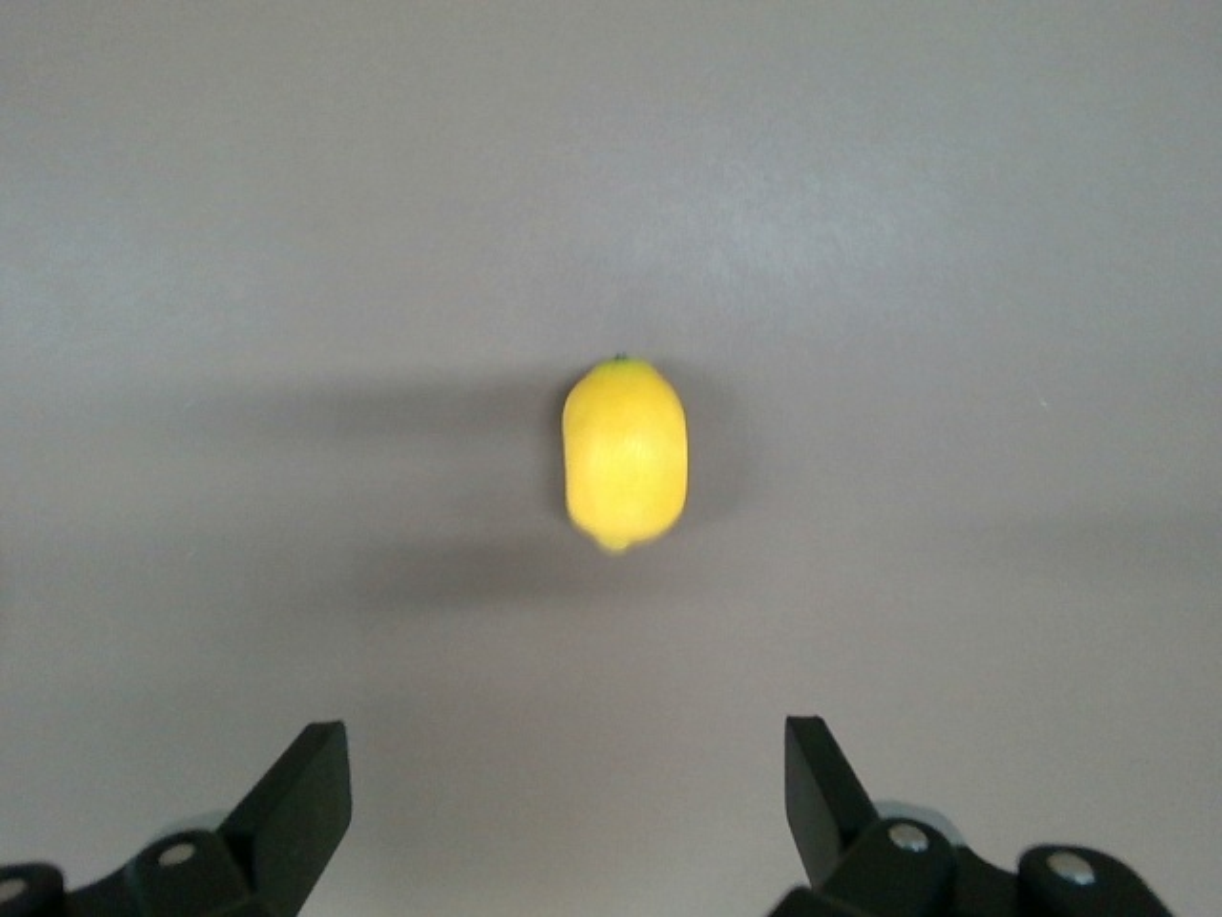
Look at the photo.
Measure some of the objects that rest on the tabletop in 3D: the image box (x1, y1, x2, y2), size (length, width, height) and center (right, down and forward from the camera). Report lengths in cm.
yellow lemon: [563, 355, 687, 552], [8.4, 5.3, 5.7], [0.7, -0.4, 34.6] cm

